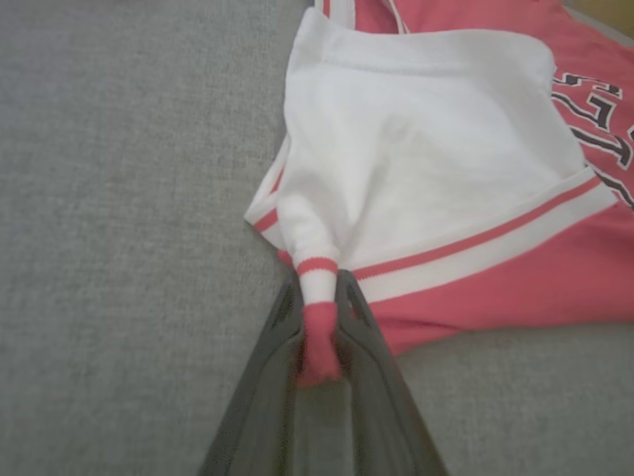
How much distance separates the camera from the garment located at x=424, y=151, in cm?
Around 12.6 cm.

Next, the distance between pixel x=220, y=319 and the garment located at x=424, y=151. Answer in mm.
Around 96 mm.

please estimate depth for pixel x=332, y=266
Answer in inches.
Around 3.7 in.

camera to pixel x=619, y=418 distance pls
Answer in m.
Around 0.118 m.

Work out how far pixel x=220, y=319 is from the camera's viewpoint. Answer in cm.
Around 9.3 cm.

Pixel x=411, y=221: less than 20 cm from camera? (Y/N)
Y.

